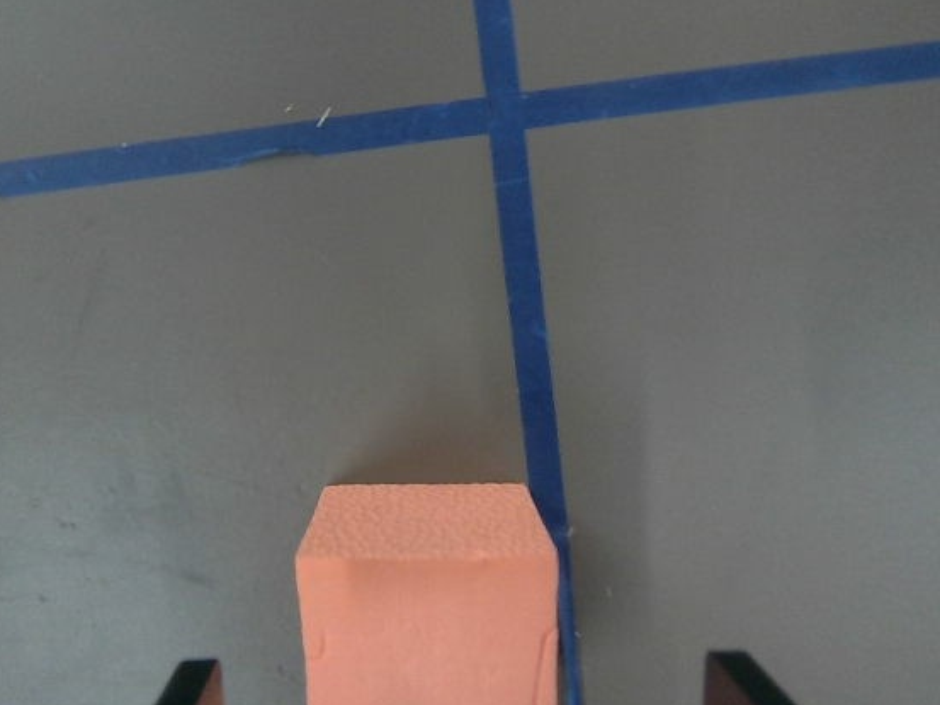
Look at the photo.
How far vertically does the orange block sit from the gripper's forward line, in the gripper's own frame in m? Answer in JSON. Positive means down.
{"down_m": -0.016}
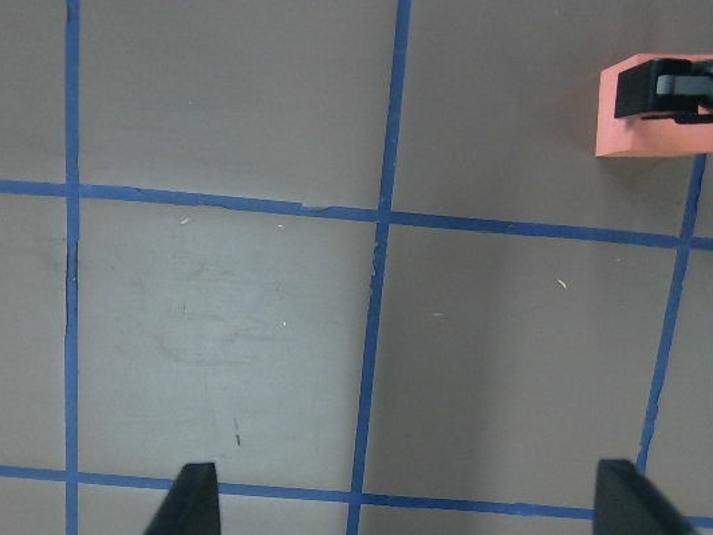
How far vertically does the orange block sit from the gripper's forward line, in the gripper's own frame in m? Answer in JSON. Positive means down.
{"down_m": -0.105}
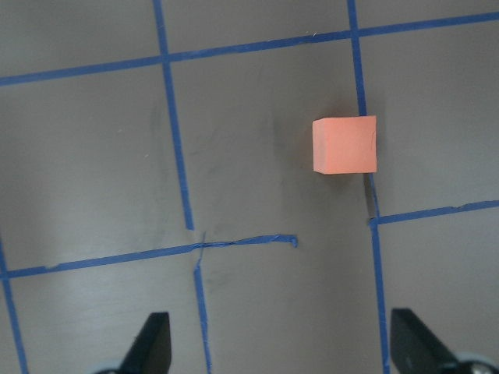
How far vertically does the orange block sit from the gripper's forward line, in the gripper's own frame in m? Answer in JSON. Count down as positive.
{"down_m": -0.085}
